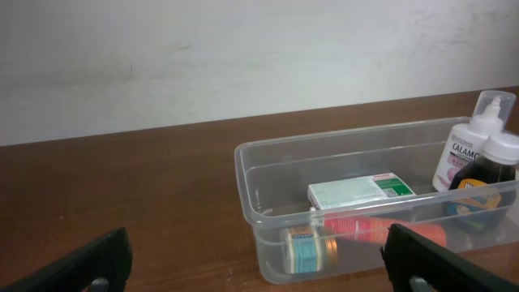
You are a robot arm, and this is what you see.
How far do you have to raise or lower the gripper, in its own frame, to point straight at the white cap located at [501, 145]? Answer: down by 0.039 metres
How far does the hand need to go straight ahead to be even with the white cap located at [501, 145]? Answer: 0.158 metres
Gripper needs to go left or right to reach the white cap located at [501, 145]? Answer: right
